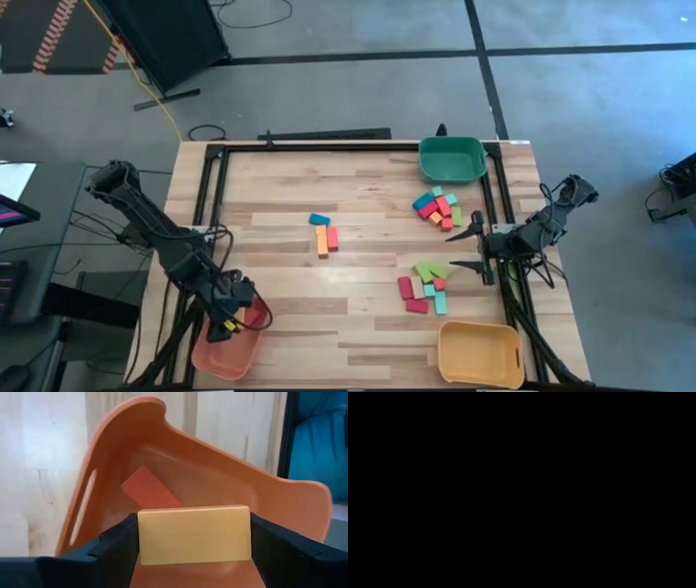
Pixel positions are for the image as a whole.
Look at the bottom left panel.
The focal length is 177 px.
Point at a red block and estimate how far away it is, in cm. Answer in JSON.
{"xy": [149, 488], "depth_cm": 17.0}
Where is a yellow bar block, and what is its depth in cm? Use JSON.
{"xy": [194, 534], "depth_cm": 9.4}
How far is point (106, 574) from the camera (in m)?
0.06
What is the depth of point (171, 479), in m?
0.18
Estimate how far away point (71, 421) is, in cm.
14.4
